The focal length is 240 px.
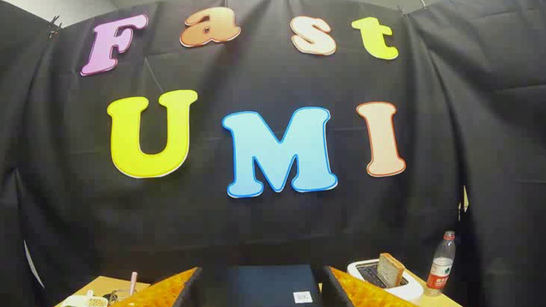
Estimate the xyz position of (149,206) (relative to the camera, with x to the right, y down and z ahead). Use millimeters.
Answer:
(-373, 179, 648)

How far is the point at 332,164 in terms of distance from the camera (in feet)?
2.557

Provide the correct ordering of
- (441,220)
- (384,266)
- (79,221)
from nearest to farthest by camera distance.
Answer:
1. (384,266)
2. (79,221)
3. (441,220)

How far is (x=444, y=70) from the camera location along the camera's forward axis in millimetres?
844

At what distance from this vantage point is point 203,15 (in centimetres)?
77.5

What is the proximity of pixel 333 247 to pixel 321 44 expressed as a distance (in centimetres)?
86.7

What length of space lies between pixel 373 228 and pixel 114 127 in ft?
3.163

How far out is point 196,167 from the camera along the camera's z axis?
70.1cm

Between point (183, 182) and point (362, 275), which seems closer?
point (362, 275)

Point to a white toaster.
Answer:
[409, 290]

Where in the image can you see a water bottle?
(441,263)

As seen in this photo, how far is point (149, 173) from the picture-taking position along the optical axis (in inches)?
25.98

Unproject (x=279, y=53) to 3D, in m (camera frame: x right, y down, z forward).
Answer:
(0.026, -0.422, 0.819)

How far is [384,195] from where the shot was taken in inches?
31.32

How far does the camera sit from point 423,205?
2.552ft

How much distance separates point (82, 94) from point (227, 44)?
0.573 metres

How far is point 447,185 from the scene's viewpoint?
0.780m

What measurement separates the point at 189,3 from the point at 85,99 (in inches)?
24.01

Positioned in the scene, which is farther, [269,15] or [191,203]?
[269,15]
